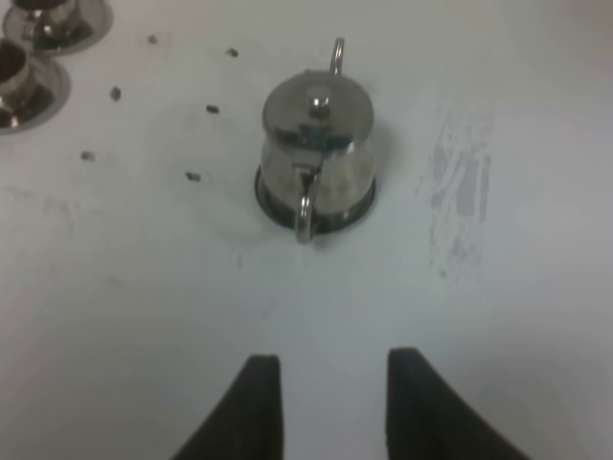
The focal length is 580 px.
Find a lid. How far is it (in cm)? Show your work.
Location: (318, 110)
Edge pixels: (278, 146), (359, 84)
Apparent size = √((359 − 278)² + (146 − 84)²) = 102 px
True size ≈ 6.8 cm
Depth = focal length × true size / apparent size = 580 × 6.8 / 102 = 38.7 cm
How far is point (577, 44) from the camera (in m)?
0.541
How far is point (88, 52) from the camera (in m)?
0.530
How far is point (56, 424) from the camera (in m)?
0.359
